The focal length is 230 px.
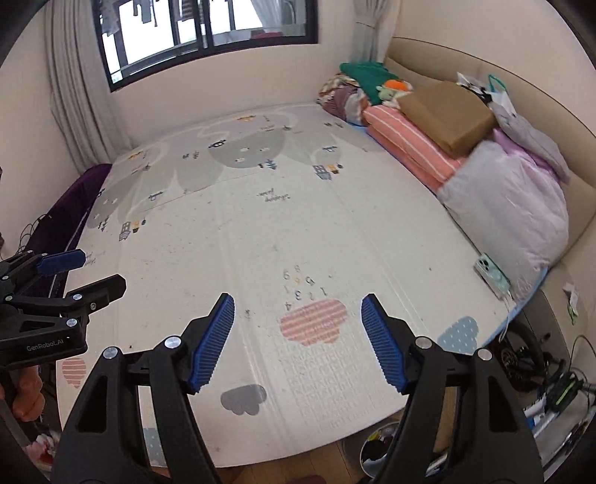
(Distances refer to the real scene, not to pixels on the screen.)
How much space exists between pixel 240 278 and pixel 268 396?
305 mm

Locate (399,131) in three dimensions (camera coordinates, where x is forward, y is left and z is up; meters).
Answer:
(0.843, -0.443, 0.465)

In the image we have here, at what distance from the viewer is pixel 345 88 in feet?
3.708

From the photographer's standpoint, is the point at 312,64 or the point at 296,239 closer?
the point at 296,239

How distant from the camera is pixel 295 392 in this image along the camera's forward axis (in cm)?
40.1

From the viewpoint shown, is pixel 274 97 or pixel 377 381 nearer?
pixel 377 381

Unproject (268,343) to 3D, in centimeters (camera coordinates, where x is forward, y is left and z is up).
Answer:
(47.5, 6.5, -23.4)

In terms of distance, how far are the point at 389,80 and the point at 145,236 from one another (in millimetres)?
1427

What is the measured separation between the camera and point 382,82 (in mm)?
1036

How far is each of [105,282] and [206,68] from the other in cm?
157.6

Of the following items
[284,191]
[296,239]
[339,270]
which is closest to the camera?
[339,270]

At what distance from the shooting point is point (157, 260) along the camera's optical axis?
62.2cm

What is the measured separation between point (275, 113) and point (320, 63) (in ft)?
1.709

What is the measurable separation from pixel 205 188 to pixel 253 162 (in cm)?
23.6

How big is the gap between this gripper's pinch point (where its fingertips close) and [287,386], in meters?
0.391

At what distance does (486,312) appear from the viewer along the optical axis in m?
0.470

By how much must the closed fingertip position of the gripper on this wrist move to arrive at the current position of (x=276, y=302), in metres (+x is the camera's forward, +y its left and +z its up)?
(0.412, 0.051, -0.115)

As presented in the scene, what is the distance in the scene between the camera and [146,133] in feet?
4.060

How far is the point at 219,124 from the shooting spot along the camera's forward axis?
1.274 metres

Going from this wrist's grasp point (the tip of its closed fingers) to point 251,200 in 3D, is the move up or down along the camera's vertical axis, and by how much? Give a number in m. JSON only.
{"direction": "up", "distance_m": 0.172}

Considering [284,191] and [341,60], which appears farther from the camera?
[341,60]

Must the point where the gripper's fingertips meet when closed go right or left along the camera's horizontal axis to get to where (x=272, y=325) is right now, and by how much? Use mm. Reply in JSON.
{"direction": "left", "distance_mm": 59}

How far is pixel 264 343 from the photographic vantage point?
1.562 ft

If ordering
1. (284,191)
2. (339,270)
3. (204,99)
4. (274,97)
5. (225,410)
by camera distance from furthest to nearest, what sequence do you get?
(274,97) → (204,99) → (284,191) → (339,270) → (225,410)

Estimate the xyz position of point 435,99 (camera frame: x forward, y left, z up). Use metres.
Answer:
(0.704, -0.585, 0.592)

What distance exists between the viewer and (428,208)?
2.405ft

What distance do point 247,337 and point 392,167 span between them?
849 mm
